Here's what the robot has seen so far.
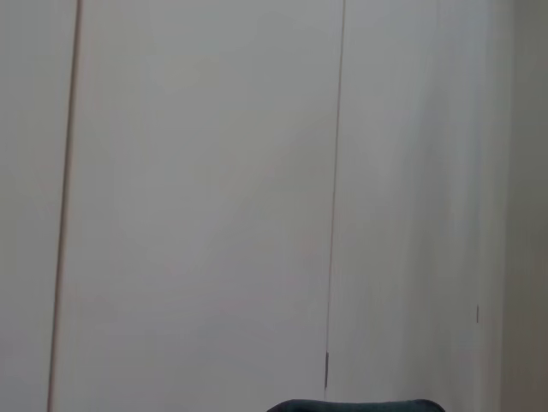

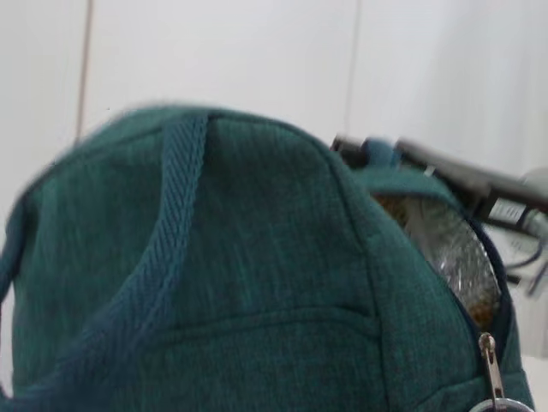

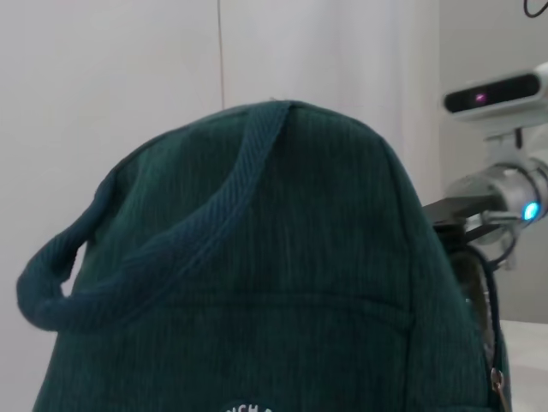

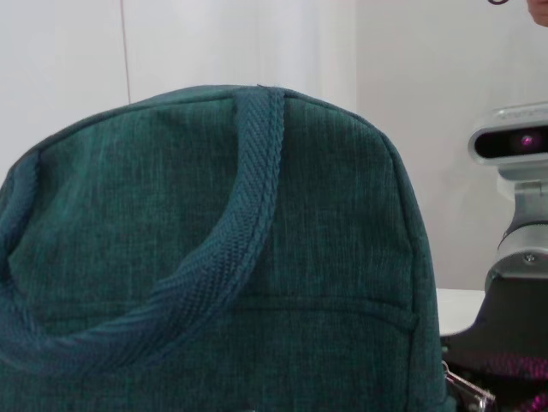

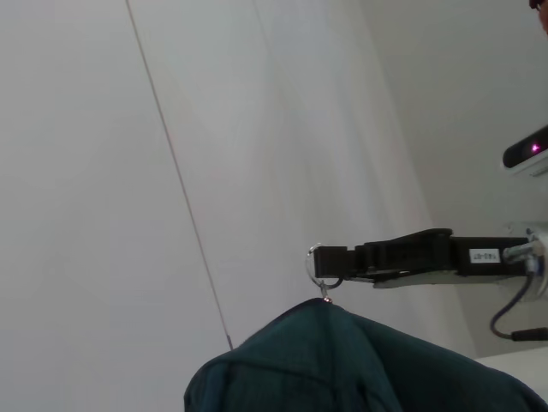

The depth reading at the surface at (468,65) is 148.1 centimeters.
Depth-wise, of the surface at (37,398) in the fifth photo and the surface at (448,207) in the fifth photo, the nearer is the surface at (37,398) in the fifth photo.
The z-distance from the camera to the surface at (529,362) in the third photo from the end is 56.8 centimeters.
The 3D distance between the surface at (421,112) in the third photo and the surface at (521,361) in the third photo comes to 90.5 centimeters.
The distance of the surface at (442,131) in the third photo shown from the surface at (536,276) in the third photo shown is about 48.3 centimeters.
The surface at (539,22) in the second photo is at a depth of 124.1 centimeters.
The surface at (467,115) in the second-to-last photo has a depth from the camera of 145.4 centimeters.
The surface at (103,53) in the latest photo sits 61.5 centimeters from the camera.
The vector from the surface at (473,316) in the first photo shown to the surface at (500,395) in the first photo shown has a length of 44.0 centimeters.
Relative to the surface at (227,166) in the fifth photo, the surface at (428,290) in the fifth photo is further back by 56.7 centimeters.
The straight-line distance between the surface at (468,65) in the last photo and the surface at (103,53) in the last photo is 117.0 centimeters.
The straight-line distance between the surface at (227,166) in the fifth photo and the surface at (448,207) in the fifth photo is 97.4 centimeters.
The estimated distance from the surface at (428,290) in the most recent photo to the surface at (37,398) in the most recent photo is 106.9 centimeters.
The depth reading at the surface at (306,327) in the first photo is 58.5 centimeters.
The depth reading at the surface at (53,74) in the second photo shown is 39.9 centimeters.
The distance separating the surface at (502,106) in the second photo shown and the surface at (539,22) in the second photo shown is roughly 30.5 centimeters.
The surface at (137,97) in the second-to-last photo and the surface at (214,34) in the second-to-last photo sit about 21.4 centimeters from each other.
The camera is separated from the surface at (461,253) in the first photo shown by 108.8 centimeters.
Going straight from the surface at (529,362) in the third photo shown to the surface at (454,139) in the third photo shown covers 106.8 centimeters.
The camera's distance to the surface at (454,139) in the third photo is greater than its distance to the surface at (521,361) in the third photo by 96.3 centimeters.
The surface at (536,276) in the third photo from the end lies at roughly 146.0 centimeters from the camera.
